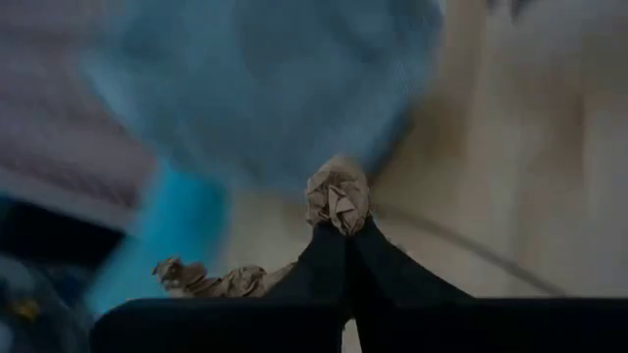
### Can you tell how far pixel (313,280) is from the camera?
About 6.4 cm

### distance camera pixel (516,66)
About 32.1 cm

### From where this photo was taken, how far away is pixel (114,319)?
About 3.5 cm

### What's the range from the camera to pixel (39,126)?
About 88.2 cm

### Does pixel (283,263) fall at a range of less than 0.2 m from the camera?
No

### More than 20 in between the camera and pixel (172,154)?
No

